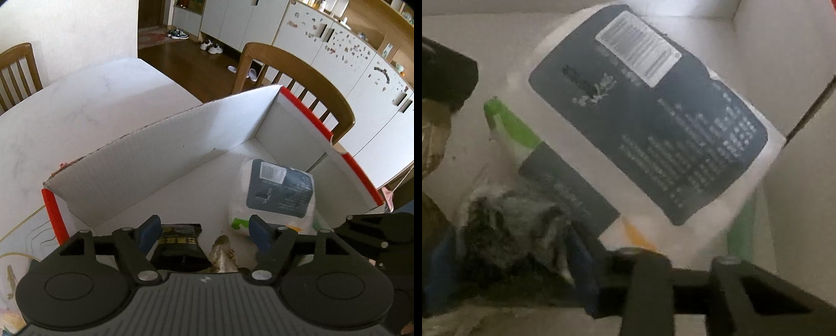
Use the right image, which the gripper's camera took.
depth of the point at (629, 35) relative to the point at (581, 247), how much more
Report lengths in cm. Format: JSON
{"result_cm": 6.7}
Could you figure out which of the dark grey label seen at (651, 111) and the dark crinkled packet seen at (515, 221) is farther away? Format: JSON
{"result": "dark grey label"}
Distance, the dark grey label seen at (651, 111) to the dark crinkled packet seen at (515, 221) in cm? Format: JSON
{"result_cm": 7.6}
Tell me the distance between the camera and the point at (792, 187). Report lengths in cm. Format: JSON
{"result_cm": 20.2}
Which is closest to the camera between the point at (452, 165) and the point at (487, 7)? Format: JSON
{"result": "point at (452, 165)"}
